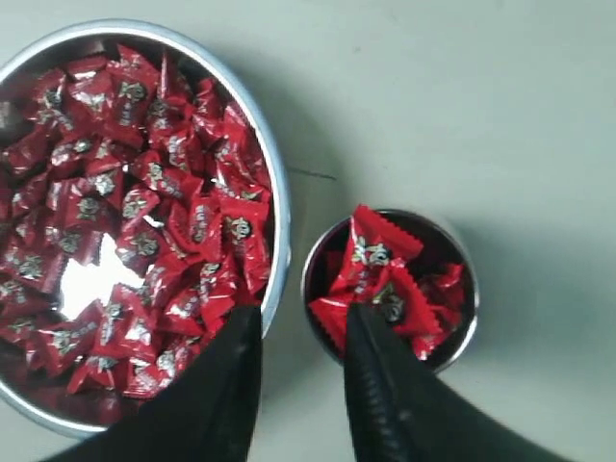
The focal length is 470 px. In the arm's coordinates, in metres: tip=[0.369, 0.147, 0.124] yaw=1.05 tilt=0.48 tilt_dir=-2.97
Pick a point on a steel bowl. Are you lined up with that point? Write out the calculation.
Steel bowl: pixel (80, 416)
Where the gripper would land: (353, 297)
Gap right in the picture ≈ -0.164 m
Gap up in the picture ≈ -0.085 m
Picture right, in the arm's axes = (cos(yaw), sin(yaw)) = (cos(1.05), sin(1.05)) = (0.498, 0.867)
Picture up, in the arm's axes = (-sin(yaw), cos(yaw)) = (-0.867, 0.498)
Move = gap right × picture right + gap up × picture up = -0.164 × (0.498, 0.867) + (-0.085) × (-0.867, 0.498) = (-0.008, -0.185) m
Target = tip + move = (0.369, 0.147) + (-0.008, -0.185) = (0.361, -0.038) m
Distance to move = √((-0.008)² + (-0.185)²) = 0.185 m
Lined up (within 0.02 m)? 0.185 ≥ 0.02, so no
